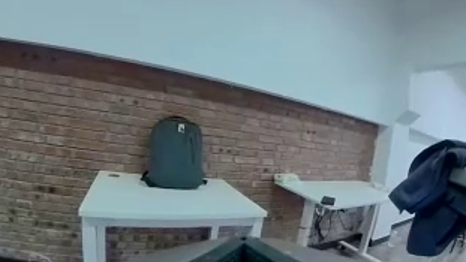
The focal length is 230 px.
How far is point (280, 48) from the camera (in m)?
1.51
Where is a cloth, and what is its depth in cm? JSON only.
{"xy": [442, 208], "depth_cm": 28.4}
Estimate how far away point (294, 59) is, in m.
1.57
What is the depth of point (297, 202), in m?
1.87
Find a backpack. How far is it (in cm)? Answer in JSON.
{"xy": [173, 139], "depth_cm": 122.6}
